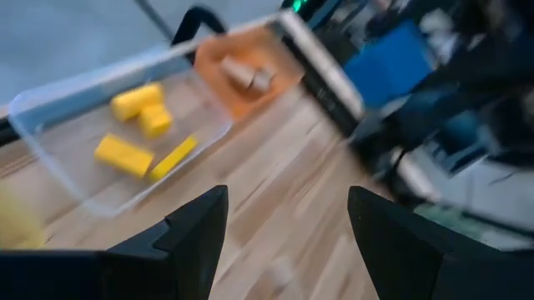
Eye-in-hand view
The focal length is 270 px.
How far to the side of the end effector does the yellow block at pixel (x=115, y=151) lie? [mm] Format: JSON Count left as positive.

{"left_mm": 195}

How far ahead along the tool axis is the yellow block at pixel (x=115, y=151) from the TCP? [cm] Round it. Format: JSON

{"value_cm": 21}

